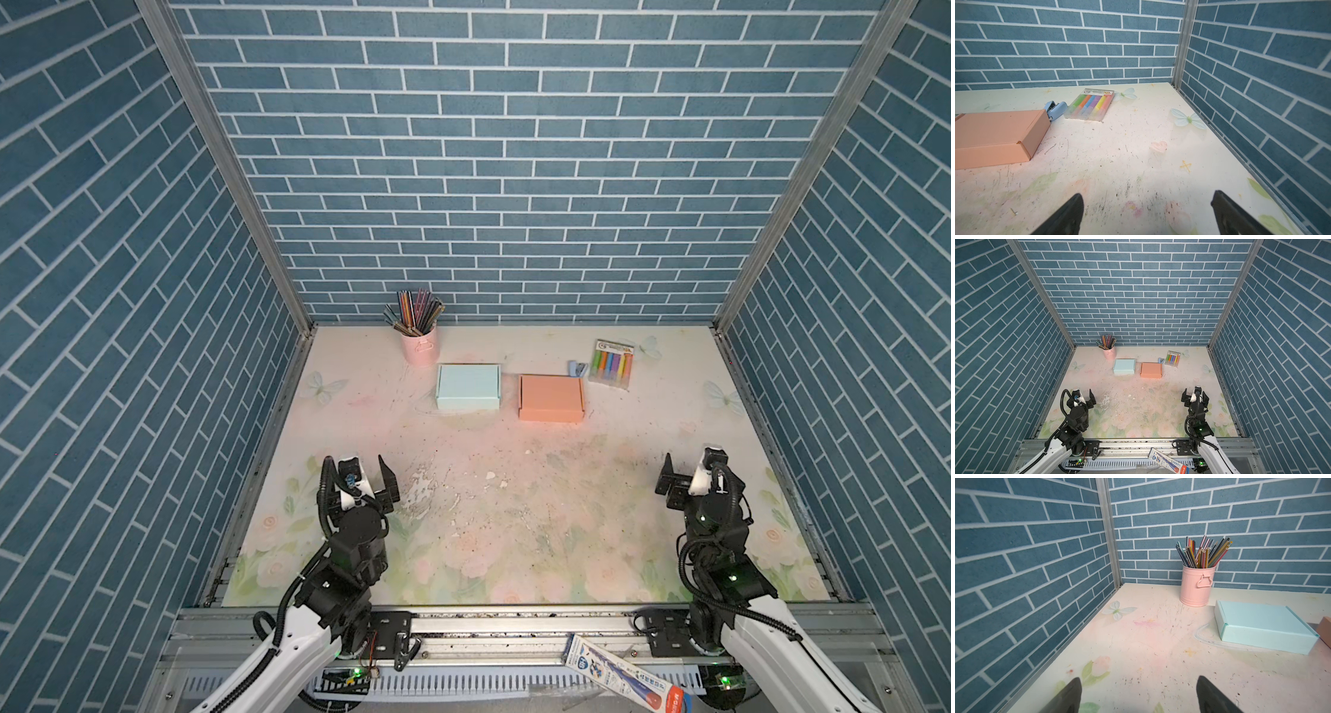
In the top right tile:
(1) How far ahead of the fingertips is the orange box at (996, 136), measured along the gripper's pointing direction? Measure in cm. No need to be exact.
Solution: 14 cm.
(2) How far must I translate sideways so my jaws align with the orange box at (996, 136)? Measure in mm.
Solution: 268 mm to the left.
